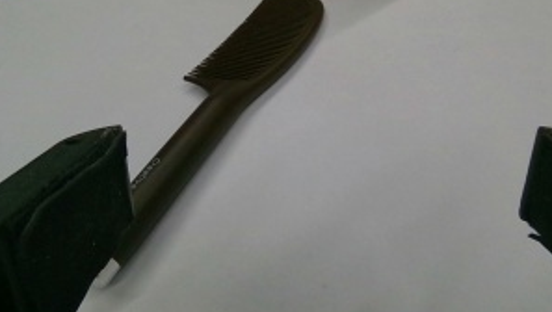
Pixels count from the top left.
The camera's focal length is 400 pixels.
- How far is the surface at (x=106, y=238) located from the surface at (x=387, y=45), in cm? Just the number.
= 19.5
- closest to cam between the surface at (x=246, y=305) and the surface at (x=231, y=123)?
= surface at (x=246, y=305)
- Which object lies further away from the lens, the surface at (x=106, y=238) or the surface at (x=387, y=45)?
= surface at (x=387, y=45)
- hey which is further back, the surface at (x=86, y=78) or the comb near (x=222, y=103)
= surface at (x=86, y=78)
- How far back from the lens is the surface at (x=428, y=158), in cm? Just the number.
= 17.8
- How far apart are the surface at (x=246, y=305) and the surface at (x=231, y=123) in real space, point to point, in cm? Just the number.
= 9.1
